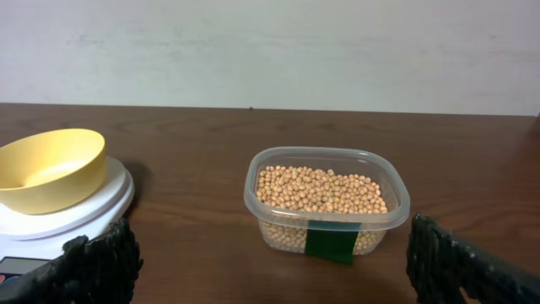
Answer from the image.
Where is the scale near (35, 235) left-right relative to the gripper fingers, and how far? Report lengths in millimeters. Probably 235 millimeters left.
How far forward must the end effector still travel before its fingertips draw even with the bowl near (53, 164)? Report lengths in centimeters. Roughly 22.5 centimeters.
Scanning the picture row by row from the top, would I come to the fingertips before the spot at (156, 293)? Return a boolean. True.
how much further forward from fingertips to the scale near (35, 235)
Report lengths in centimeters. It's 14.0 centimeters.
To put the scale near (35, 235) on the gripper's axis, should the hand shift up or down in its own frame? The gripper should go down.
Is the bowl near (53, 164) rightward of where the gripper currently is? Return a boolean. False
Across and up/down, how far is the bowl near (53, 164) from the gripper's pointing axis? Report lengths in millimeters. The gripper should go 267 millimeters left and 84 millimeters down.
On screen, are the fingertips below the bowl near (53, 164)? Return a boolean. True.
